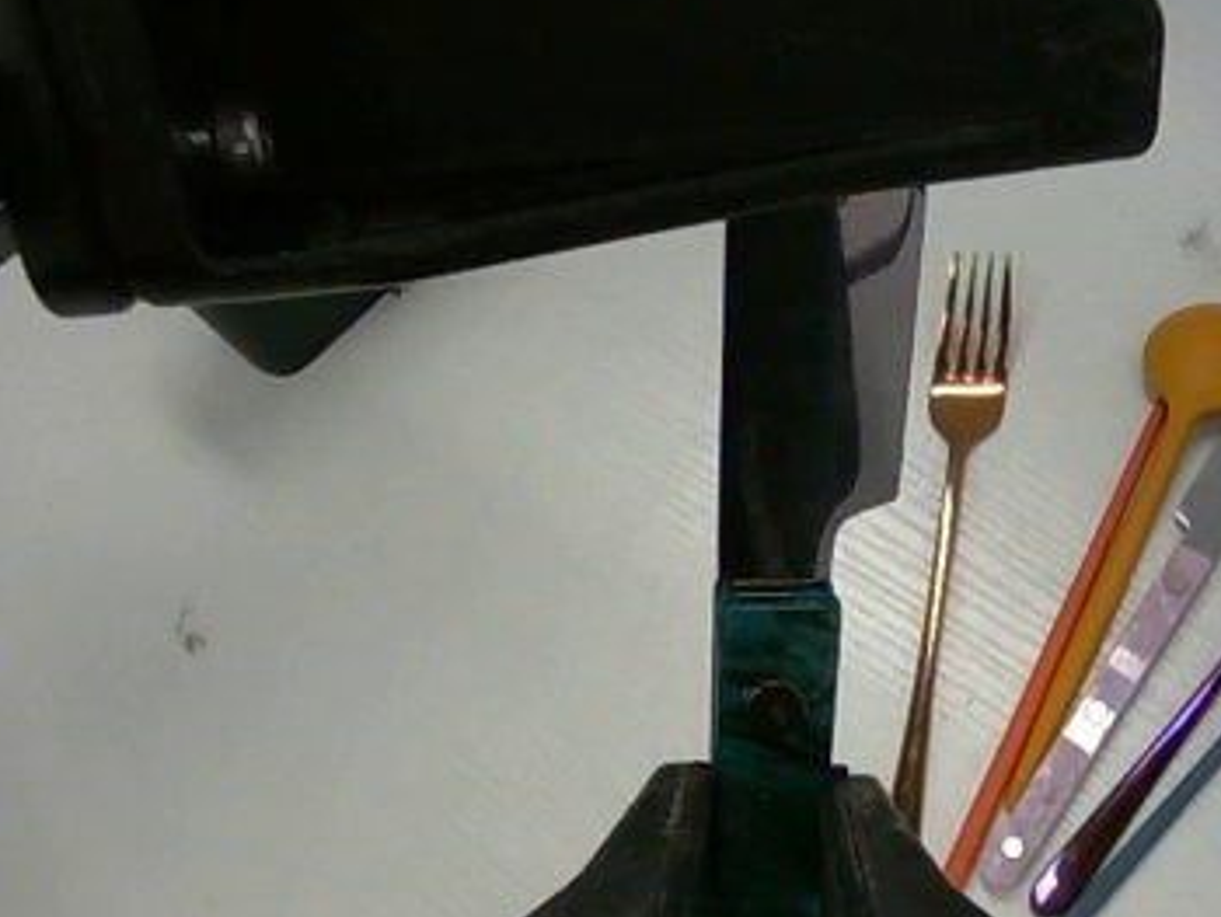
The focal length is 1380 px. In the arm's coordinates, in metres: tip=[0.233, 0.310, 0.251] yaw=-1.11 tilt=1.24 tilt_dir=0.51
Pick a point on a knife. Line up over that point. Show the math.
Knife: at (779, 692)
Going straight down, the gripper lands at: (766, 800)
Gap right in the picture ≈ 0.005 m
Gap up in the picture ≈ 0.005 m
Picture right, in the arm's axes = (cos(yaw), sin(yaw)) = (cos(-1.11), sin(-1.11)) = (0.445, -0.896)
Picture up, in the arm's axes = (-sin(yaw), cos(yaw)) = (0.896, 0.445)
Move = gap right × picture right + gap up × picture up = 0.005 × (0.445, -0.896) + 0.005 × (0.896, 0.445) = (0.007, -0.002) m
Target = tip + move = (0.233, 0.310) + (0.007, -0.002) = (0.240, 0.308) m
Length of the move = √(0.007² + (-0.002)²) = 0.007 m
Lined up before moving (within 0.02 m)? 0.007 < 0.02, so yes
